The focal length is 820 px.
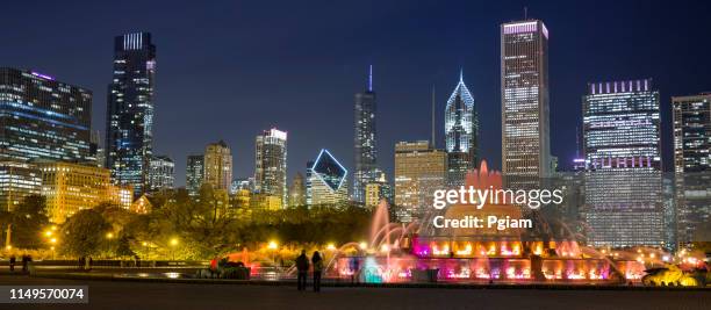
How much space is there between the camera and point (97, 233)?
7494 centimetres

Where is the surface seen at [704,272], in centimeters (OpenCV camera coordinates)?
(1814, 610, 4284)

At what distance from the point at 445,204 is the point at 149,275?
91.0ft

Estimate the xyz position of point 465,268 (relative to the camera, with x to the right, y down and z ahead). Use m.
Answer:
(6.97, 7.23, 52.34)

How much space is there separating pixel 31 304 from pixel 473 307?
13.5 m

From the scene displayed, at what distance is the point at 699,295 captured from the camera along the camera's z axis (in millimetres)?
33219

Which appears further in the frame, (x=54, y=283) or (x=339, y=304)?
(x=54, y=283)

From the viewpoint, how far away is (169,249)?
244 feet

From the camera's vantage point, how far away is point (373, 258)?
54.2 meters

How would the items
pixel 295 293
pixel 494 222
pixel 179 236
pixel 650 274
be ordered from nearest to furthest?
pixel 295 293
pixel 650 274
pixel 494 222
pixel 179 236

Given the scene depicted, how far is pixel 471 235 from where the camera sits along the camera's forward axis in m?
62.1

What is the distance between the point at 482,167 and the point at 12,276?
40.5 m

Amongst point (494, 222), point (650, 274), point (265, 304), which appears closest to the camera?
point (265, 304)

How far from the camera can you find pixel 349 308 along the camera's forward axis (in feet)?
82.5

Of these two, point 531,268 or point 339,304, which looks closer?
point 339,304

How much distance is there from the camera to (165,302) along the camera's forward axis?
1043 inches

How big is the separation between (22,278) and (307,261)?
1960 centimetres

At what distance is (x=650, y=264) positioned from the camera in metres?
72.0

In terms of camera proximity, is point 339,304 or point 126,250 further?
point 126,250

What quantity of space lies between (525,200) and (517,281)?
69.5ft

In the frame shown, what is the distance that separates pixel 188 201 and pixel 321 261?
1800 inches

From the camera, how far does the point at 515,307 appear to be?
2642 cm

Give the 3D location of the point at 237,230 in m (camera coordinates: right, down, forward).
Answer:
(-11.41, 7.30, 79.75)
